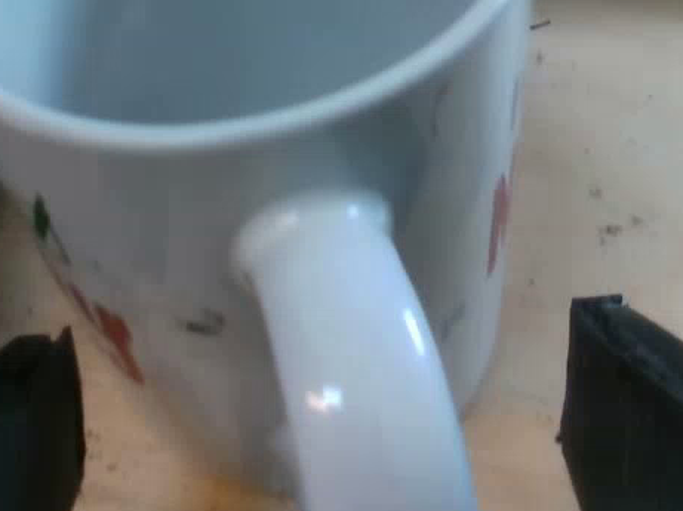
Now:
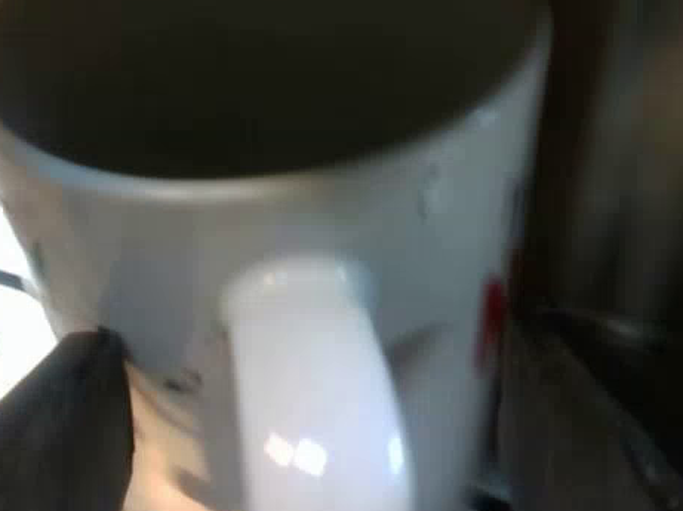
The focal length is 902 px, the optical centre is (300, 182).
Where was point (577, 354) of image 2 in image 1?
on the gripper
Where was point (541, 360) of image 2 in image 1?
on the gripper
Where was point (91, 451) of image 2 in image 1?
on the gripper
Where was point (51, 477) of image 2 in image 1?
on the gripper
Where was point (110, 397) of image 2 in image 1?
on the gripper
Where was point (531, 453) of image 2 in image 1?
on the gripper
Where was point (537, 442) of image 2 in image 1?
on the gripper
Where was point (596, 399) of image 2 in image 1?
on the gripper
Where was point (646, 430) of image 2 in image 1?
on the gripper
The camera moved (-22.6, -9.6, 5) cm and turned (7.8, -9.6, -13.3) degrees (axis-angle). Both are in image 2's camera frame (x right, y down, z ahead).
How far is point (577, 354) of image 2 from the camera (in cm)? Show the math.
Same point in image 1: it moves with the camera, so can't triangulate
Depth by eye ≈ 9.7 cm
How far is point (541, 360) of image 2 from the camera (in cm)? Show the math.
Same point in image 1: it moves with the camera, so can't triangulate
Depth by eye ≈ 10.1 cm
